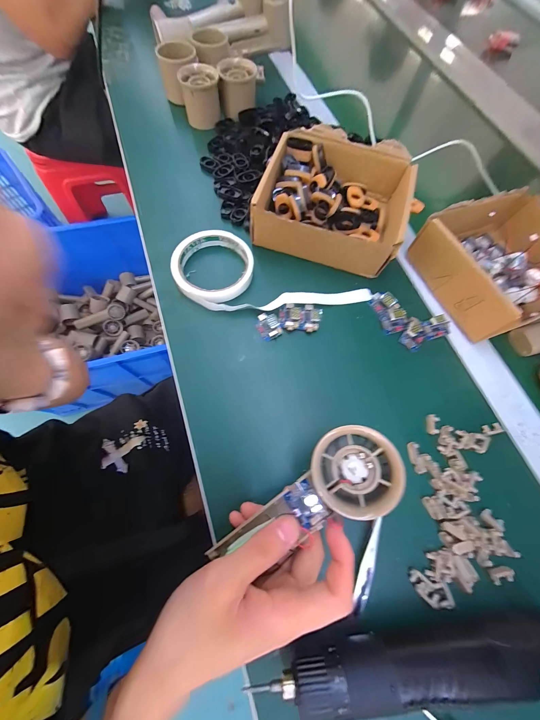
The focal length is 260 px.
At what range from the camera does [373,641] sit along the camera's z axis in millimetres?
183

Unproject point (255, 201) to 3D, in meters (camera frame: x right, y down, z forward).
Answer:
(-0.015, -0.170, 0.276)

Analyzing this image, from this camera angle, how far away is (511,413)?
0.875ft

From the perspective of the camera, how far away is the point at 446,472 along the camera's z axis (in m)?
0.240

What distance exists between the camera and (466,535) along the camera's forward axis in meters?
0.218

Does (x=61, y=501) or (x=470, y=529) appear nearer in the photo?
(x=470, y=529)

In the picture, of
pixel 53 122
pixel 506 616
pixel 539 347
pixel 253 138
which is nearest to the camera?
pixel 506 616

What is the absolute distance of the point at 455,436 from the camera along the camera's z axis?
25.2 centimetres

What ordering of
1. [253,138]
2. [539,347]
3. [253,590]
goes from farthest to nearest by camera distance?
[253,138]
[539,347]
[253,590]

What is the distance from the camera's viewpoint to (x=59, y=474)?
41.7 cm

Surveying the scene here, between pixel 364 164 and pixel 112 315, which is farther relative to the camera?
pixel 112 315

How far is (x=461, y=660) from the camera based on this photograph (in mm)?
171

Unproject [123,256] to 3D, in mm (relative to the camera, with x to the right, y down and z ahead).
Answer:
(-516, -365, 911)

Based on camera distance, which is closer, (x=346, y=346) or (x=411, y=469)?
(x=411, y=469)

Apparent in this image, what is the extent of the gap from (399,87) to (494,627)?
5.620 ft

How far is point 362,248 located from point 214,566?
0.312m

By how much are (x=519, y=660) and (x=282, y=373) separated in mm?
264

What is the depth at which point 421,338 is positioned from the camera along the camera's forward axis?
0.289 m

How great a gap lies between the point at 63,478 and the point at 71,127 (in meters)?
0.850

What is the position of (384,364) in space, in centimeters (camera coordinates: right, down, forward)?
(12.5, 0.5, 28.3)

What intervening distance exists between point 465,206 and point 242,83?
352 millimetres

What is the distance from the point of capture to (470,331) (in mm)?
283

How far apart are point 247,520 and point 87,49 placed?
94.6 centimetres
